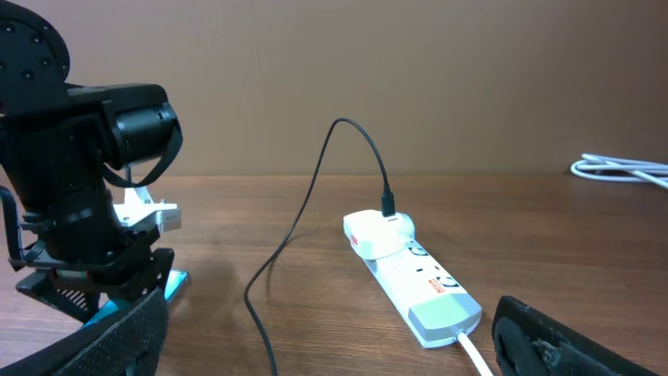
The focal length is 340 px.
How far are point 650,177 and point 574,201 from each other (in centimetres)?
13.3

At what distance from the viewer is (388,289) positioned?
34.5cm

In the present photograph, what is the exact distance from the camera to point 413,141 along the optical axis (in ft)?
1.996

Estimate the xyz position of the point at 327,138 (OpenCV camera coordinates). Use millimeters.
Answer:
(-6, -83, 579)

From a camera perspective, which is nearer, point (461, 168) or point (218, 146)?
point (461, 168)

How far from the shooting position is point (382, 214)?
1.263 feet

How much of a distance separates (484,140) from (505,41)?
0.161 metres

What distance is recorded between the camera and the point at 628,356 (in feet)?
0.895

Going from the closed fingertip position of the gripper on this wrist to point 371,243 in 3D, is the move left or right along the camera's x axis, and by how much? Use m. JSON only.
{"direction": "right", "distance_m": 0.043}

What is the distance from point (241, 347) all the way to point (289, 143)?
405 millimetres

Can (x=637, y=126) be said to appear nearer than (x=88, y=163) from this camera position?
No

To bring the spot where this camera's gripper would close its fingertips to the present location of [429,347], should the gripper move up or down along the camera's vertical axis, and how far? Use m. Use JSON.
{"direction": "down", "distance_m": 0.103}

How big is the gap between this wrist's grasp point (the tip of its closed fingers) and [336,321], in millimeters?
252

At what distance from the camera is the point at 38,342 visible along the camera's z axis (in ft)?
1.078

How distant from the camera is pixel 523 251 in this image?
40.3 centimetres

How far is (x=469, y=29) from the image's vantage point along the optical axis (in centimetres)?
51.7

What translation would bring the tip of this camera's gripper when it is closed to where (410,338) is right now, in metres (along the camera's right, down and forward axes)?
(0.072, 0.102, 0.209)

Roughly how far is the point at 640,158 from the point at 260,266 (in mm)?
645

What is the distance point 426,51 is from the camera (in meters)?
0.539

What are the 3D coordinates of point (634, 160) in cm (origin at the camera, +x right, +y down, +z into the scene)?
(51.6, -4.5, 57.0)

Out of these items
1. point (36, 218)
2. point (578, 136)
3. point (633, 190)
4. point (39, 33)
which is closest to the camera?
point (39, 33)

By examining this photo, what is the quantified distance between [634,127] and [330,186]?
508 mm

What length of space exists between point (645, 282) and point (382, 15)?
1.551ft

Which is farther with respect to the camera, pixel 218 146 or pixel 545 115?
pixel 218 146

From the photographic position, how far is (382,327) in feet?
1.038

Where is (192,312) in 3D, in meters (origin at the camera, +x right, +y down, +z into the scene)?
(-0.143, 0.130, 0.349)

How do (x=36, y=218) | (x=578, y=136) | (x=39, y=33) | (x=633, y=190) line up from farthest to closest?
1. (x=578, y=136)
2. (x=633, y=190)
3. (x=36, y=218)
4. (x=39, y=33)
